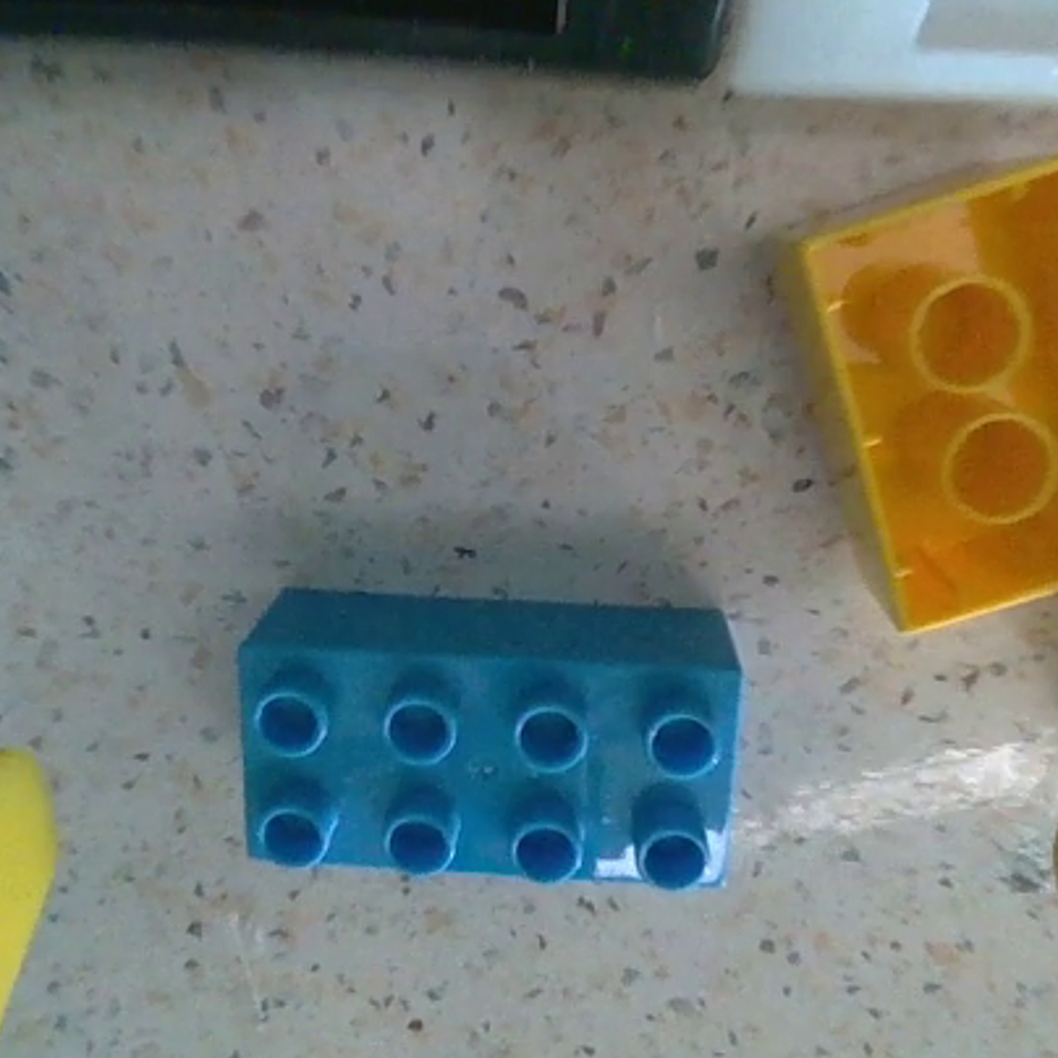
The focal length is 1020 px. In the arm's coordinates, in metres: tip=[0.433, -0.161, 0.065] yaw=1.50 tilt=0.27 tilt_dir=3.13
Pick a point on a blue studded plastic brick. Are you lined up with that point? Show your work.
Blue studded plastic brick: pixel (422, 737)
Going straight down, the gripper lands at: (557, 662)
Error right in the picture ≈ -0.016 m
Error up in the picture ≈ -0.009 m
Picture right, in the arm's axes = (cos(yaw), sin(yaw)) = (cos(1.50), sin(1.50)) = (0.071, 0.997)
Picture up, in the arm's axes = (-sin(yaw), cos(yaw)) = (-0.997, 0.071)
Move = error right × picture right + error up × picture up = -0.016 × (0.071, 0.997) + (-0.009) × (-0.997, 0.071) = (0.008, -0.017) m
Target = tip + move = (0.433, -0.161) + (0.008, -0.017) = (0.441, -0.178) m
Length of the move = √(0.008² + (-0.017)²) = 0.019 m
Lined up (within 0.02 m)? 0.019 < 0.02, so yes
